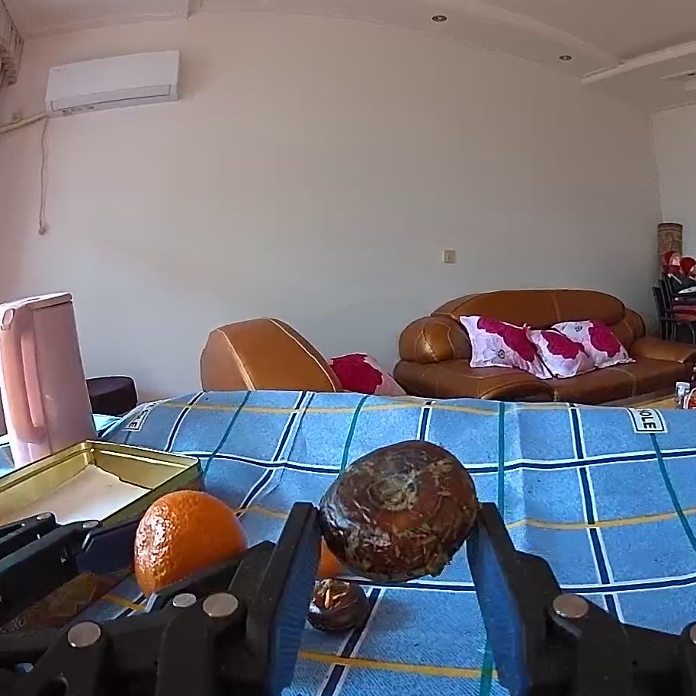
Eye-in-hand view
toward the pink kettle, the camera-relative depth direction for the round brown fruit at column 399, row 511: farther
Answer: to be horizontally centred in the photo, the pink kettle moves right.
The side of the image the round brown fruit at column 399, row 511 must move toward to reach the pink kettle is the left.
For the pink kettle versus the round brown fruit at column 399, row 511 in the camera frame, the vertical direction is up.
